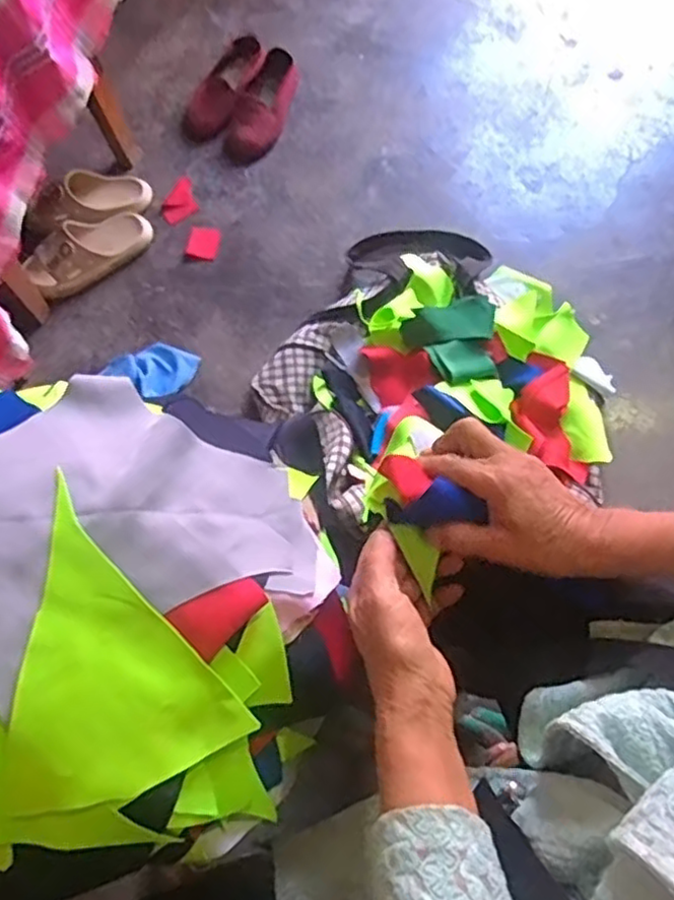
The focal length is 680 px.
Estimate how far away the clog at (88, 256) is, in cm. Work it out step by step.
Edges: (32, 284), (141, 215)
Physical size parallel to the image plane ~ 20.5 cm
Size in the image = sqrt((141 - 32)**2 + (284 - 215)**2) = 129 px
Depth = focal length * physical size / size in the image = 680 * 20.5 / 129 = 108.1 cm
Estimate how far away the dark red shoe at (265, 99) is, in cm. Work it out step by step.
Edges: (285, 50), (240, 164)
Physical size parallel to the image plane ~ 21.0 cm
Size in the image = sqrt((285 - 240)**2 + (164 - 50)**2) = 123 px
Depth = focal length * physical size / size in the image = 680 * 21.0 / 123 = 116.1 cm
